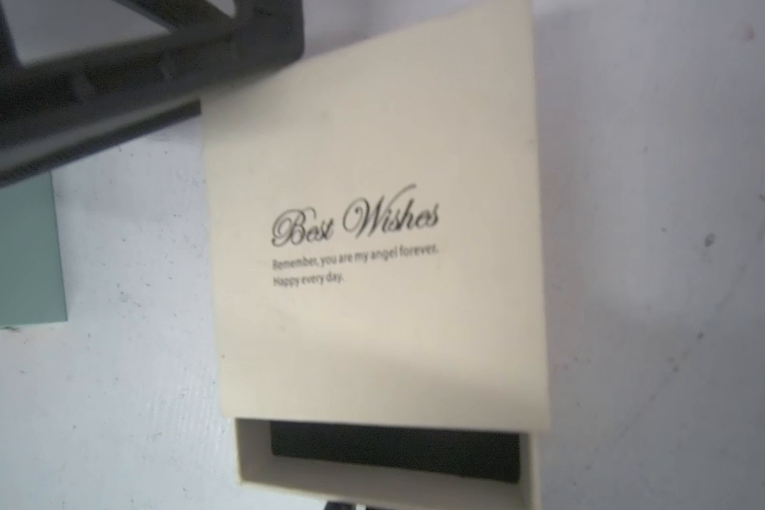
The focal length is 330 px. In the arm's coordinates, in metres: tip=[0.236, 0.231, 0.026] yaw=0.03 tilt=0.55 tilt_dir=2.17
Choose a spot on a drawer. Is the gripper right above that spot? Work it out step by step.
Drawer: pixel (372, 491)
Spot straight below the gripper: (368, 460)
Gap right in the image ≈ 0.007 m
Gap up in the image ≈ 0.007 m, after correcting for the viewing angle (in raw pixels, the point is below the landing spot)
Image right, in the arm's axes = (cos(yaw), sin(yaw)) = (cos(0.03), sin(0.03)) = (1.000, 0.030)
Image up, in the arm's axes = (-sin(yaw), cos(yaw)) = (-0.030, 1.000)
Move = gap right × image right + gap up × image up = 0.007 × (1.000, 0.030) + 0.007 × (-0.030, 1.000) = (0.007, 0.007) m
Target = tip + move = (0.236, 0.231) + (0.007, 0.007) = (0.243, 0.238) m
Length of the move = √(0.007² + 0.007²) = 0.010 m
Lined up (within 0.02 m)? 0.010 < 0.02, so yes
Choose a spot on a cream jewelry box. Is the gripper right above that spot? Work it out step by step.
Cream jewelry box: pixel (372, 225)
Spot straight below the gripper: (368, 460)
Gap right in the image ≈ 0.008 m
Gap up in the image ≈ 0.066 m
Image right, in the arm's axes = (cos(yaw), sin(yaw)) = (cos(0.03), sin(0.03)) = (1.000, 0.030)
Image up, in the arm's axes = (-sin(yaw), cos(yaw)) = (-0.030, 1.000)
Move = gap right × image right + gap up × image up = 0.008 × (1.000, 0.030) + 0.066 × (-0.030, 1.000) = (0.006, 0.066) m
Target = tip + move = (0.236, 0.231) + (0.006, 0.066) = (0.242, 0.297) m
Length of the move = √(0.006² + 0.066²) = 0.066 m
Lined up (within 0.02 m)? 0.066 ≥ 0.02, so no
